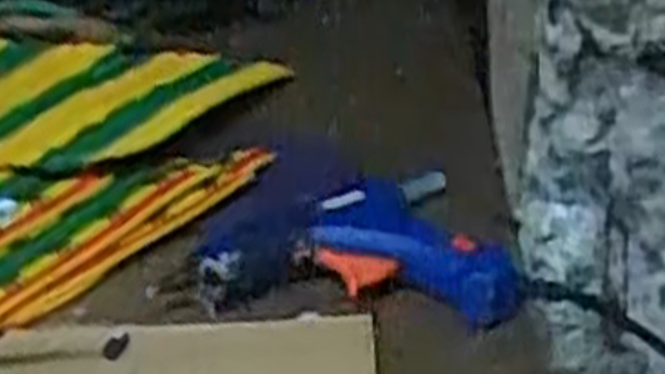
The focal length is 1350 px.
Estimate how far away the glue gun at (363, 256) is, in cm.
56.5
